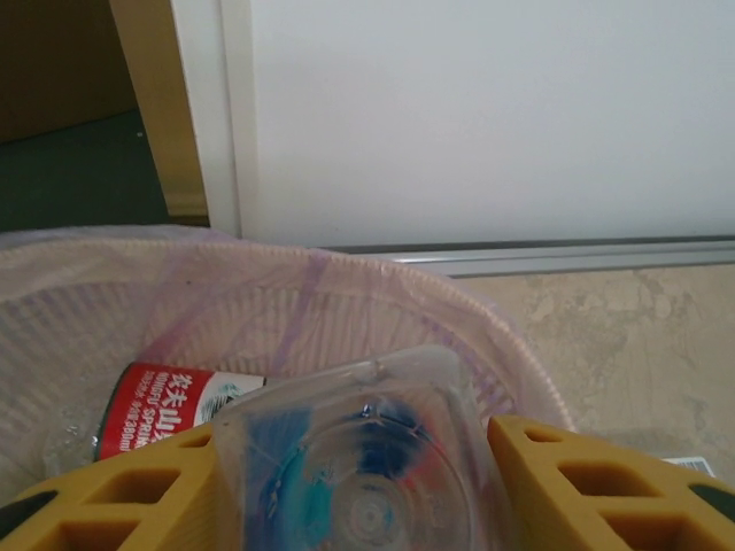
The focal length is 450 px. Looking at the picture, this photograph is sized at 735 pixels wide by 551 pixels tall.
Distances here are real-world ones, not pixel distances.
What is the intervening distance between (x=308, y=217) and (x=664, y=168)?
49.5 cm

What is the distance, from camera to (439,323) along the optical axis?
0.194 m

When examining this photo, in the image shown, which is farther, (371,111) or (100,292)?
(371,111)

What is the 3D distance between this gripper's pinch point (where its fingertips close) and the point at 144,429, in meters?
0.127

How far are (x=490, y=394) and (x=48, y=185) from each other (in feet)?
5.759

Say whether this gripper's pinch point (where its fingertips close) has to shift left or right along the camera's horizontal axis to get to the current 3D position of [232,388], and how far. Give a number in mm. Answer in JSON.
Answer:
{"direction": "left", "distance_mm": 60}

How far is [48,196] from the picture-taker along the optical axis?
58.02 inches

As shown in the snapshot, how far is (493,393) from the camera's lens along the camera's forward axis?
0.611 feet

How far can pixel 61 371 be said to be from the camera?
0.201 m

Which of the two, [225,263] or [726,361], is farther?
[726,361]

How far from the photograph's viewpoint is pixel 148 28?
0.373m

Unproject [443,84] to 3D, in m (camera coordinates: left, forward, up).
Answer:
(-0.084, 0.462, 0.195)

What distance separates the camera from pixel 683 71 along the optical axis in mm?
491

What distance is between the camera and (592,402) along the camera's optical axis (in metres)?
0.497

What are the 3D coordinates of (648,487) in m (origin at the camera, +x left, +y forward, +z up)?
(-0.040, 0.062, -0.030)

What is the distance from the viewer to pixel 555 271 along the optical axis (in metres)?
0.608

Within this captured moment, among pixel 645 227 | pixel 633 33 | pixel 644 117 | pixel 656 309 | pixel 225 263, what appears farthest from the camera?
pixel 645 227

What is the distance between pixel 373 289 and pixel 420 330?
0.030 metres

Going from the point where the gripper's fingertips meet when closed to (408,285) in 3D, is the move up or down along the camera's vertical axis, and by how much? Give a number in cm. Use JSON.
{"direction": "up", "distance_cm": 2.9}

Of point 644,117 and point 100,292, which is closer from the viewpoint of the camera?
point 100,292

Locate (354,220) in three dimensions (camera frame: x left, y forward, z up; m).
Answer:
(0.012, 0.609, 0.070)

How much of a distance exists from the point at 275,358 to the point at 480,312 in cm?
11.4

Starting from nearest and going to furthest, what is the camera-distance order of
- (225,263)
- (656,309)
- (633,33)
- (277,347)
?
(225,263), (277,347), (633,33), (656,309)

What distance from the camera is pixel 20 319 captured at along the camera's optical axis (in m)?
0.177

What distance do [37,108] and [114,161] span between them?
0.285m

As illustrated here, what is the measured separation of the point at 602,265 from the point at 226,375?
23.07 inches

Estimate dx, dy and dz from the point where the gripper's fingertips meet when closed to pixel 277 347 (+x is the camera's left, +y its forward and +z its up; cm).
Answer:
(4.4, 13.5, -0.4)
